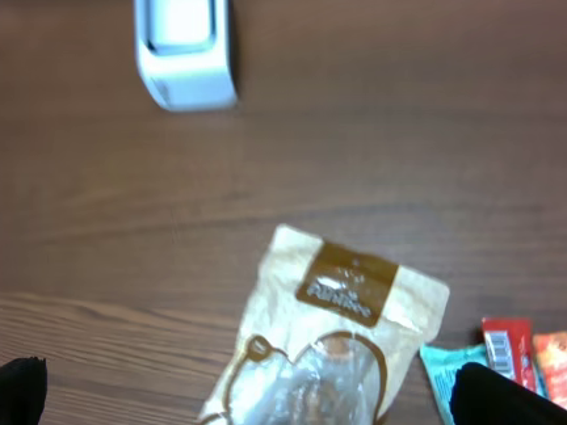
Which way should I jog the tool to line it up with the cream snack pouch located at x=343, y=314, left or right? Answer: Right.
Distance the end effector must still advance to draw even with the cream snack pouch located at x=343, y=314 in cm? Answer: Approximately 20.6 centimeters.
My fingers vs the red stick packet located at x=507, y=332: how far apart, left to right in cm? Answer: Right: 18.5 centimeters.
